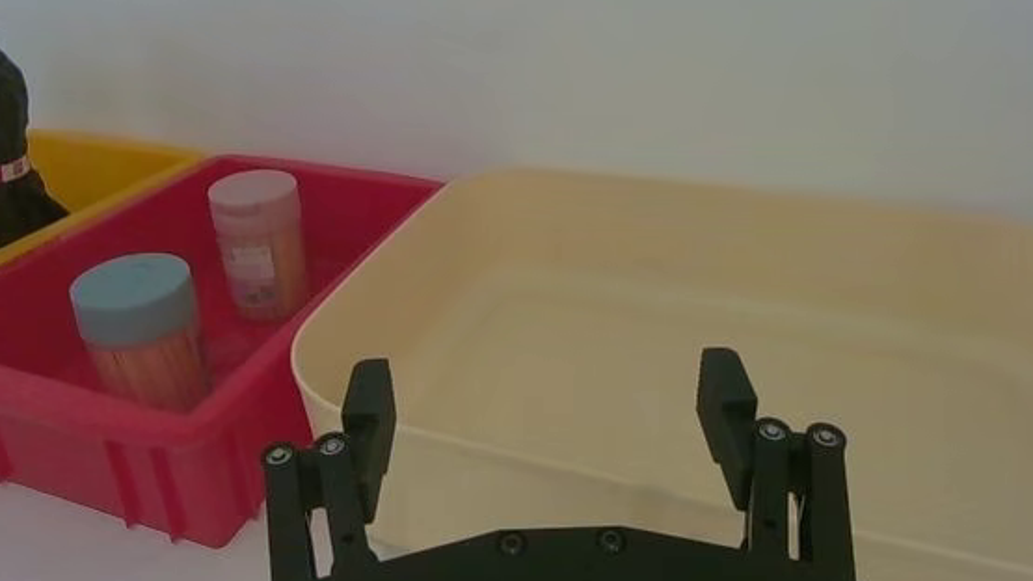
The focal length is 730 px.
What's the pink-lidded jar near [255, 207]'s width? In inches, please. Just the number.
1.8
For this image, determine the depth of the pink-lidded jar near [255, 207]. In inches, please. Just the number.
16.1
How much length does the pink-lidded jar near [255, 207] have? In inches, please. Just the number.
3.5
